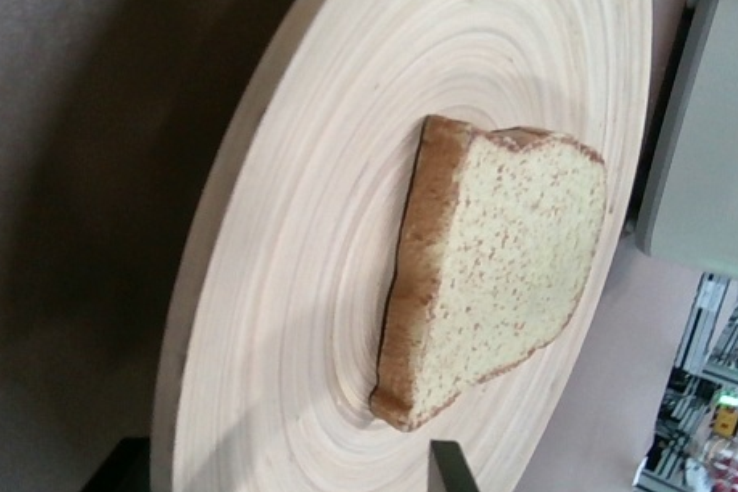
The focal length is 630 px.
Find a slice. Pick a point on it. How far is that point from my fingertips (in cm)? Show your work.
Where the fingertips would meet: at (289, 488), depth ≈ 16.4 cm
Slice: at (507, 205), depth ≈ 24.1 cm
Forward = object depth - fingertip depth = 24.1 - 16.4 = 7.7 cm
Right of the fingertips ≈ 7.9 cm
Down from the fingertips ≈ -8.1 cm
Straight-line distance = √(forward² + right² + down²) = √(7.7² + 7.9² + (-8.1)²) = 13.7 cm
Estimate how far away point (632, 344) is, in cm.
75.0
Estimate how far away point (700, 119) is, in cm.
48.5
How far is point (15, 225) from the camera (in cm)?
12.9
